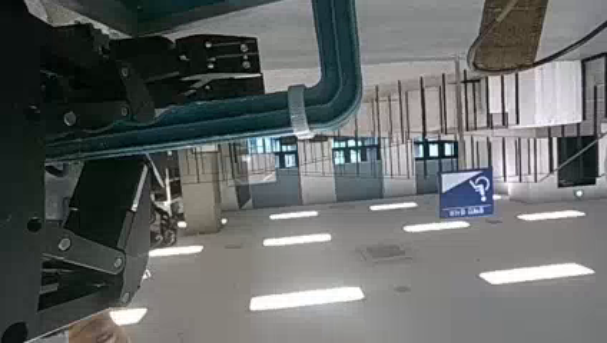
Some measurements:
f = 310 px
[request] Depth of the spot at (x=212, y=166) from the viewer?
[A] 5.6 metres [B] 2.5 metres [C] 3.8 metres
[reply] A
[request] Depth of the spot at (x=551, y=293) from the viewer?
[A] 1.0 metres [B] 1.7 metres [C] 2.8 metres [D] 0.6 metres
[reply] C
[request] Depth of the spot at (x=514, y=60) from the viewer?
[A] 1.4 metres [B] 0.7 metres
[reply] A
